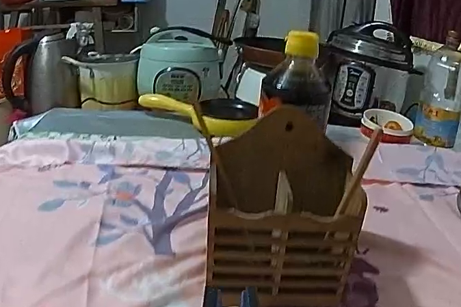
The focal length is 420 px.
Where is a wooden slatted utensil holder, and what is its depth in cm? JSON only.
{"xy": [280, 241], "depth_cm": 38.5}
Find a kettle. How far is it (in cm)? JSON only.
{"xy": [48, 81], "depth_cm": 98.6}
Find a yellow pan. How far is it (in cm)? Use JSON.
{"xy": [227, 118], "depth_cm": 85.2}
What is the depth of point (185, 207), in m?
0.587
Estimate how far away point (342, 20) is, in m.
2.244
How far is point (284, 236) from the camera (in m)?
0.382
